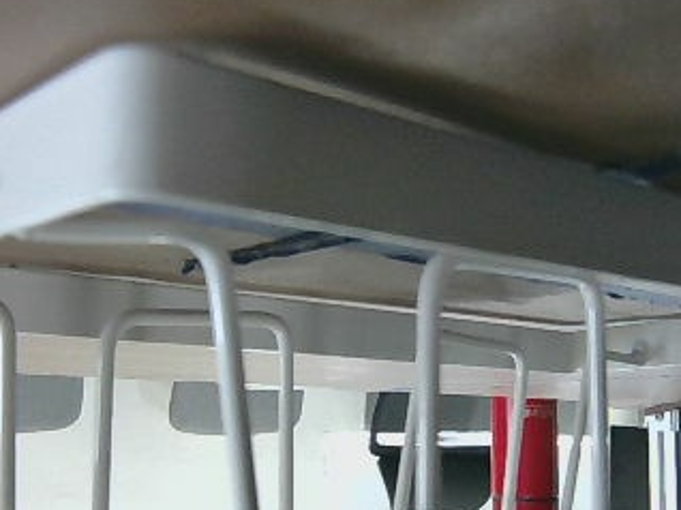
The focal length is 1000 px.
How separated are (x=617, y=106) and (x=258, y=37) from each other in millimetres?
41

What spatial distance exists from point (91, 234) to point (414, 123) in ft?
0.145

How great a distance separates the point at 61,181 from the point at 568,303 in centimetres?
19.3

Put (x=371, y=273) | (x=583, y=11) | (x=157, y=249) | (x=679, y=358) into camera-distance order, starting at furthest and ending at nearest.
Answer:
(x=679, y=358)
(x=371, y=273)
(x=157, y=249)
(x=583, y=11)

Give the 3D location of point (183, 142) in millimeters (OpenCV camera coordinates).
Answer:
(-15, -10, 94)

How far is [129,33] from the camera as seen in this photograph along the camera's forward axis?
0.302ft

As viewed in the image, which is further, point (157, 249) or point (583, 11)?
point (157, 249)

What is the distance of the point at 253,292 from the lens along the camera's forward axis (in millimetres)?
254

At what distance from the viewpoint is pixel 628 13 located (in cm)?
8.6

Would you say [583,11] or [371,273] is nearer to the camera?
[583,11]

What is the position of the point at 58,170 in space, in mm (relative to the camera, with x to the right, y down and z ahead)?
(-27, -8, 99)

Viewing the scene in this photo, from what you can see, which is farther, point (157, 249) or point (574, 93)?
point (157, 249)

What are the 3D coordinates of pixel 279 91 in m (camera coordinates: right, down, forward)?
(-0.006, -0.016, 0.101)

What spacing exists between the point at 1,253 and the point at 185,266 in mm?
36

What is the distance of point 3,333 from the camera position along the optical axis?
19.0 centimetres

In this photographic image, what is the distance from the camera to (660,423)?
96.4cm

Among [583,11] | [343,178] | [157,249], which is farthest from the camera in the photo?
[157,249]

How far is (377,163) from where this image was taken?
109 millimetres

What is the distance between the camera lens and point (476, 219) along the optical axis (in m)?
0.119

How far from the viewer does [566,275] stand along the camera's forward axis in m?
0.138

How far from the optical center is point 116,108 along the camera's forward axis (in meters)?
0.093

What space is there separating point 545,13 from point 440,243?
3.6cm
